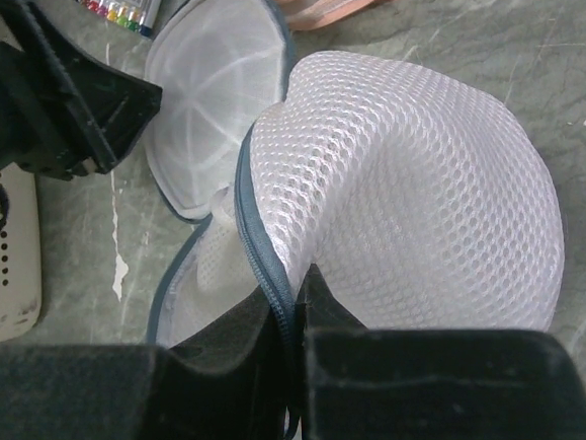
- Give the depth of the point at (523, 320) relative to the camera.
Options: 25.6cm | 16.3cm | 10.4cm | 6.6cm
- 16.3cm
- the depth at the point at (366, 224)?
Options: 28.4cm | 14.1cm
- 14.1cm
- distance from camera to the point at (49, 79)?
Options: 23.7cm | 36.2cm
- 23.7cm
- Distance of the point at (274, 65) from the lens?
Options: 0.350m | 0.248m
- 0.248m
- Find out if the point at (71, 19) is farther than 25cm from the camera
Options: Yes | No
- Yes
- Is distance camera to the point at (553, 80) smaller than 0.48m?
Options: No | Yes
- Yes
